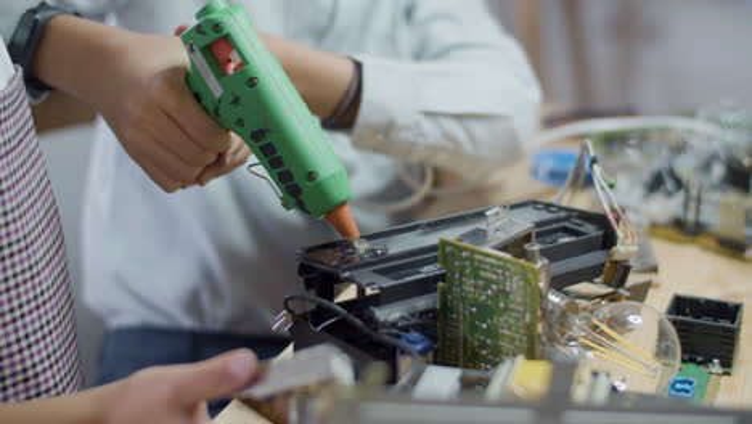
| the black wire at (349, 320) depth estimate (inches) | 30.9 |
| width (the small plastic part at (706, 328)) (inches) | 2.3 |
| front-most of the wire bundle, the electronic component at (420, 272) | electronic component |
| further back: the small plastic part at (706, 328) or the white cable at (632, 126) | white cable |
